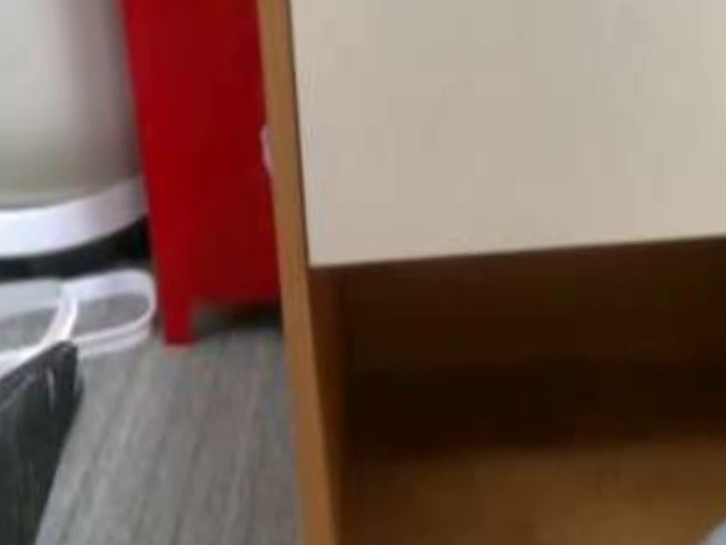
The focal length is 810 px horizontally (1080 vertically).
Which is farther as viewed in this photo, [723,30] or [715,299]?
[715,299]

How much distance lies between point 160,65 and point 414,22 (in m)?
0.582

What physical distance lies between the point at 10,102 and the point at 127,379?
0.948 ft

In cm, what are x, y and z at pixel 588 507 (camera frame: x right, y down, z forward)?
(15.9, 12.5, 56.8)

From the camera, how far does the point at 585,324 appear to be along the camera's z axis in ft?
2.322

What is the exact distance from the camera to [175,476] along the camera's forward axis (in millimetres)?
750

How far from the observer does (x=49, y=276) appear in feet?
3.431

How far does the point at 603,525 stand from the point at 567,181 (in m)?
0.270

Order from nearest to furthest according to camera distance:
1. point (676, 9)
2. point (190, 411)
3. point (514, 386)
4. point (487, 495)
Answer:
point (676, 9), point (487, 495), point (514, 386), point (190, 411)

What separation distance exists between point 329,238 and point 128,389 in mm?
573

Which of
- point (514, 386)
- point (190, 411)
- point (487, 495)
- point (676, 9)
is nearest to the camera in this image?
point (676, 9)

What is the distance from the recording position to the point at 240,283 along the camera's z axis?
0.937 metres

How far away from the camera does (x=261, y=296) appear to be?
3.095 ft

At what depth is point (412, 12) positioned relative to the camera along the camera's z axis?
0.324m

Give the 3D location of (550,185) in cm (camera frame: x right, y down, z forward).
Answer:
(7.9, -2.7, 34.9)

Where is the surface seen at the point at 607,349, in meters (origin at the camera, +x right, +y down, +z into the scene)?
(0.213, 0.052, 0.714)

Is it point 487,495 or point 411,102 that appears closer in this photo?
point 411,102

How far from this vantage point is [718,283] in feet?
2.274

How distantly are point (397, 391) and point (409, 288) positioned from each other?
0.220 feet

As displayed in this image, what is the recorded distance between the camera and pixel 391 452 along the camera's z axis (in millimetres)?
627

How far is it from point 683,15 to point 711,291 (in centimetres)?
41.5

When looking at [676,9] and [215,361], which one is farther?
[215,361]

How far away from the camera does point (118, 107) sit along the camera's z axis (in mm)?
1002
